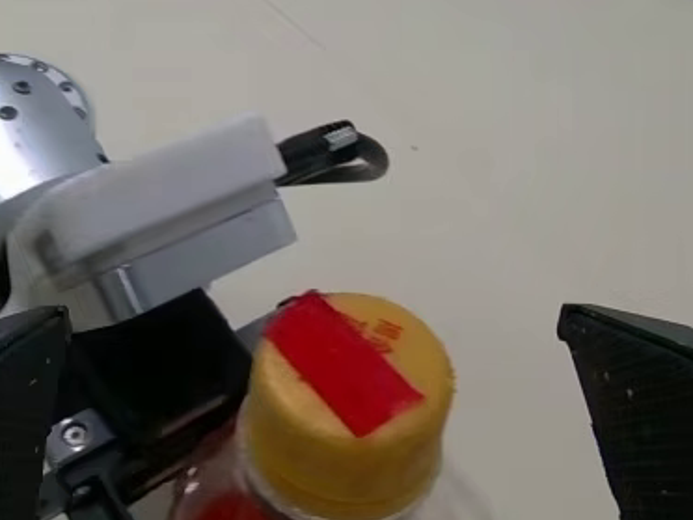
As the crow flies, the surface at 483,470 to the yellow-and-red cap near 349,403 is 8in.
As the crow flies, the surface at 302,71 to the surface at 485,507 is 14in.
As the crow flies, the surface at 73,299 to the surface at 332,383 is 2in.
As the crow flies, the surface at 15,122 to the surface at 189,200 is 4in.
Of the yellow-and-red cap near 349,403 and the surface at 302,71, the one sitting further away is the surface at 302,71.
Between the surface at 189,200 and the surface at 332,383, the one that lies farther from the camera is the surface at 189,200.
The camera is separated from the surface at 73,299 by 5in.
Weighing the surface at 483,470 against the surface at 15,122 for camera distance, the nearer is the surface at 15,122.
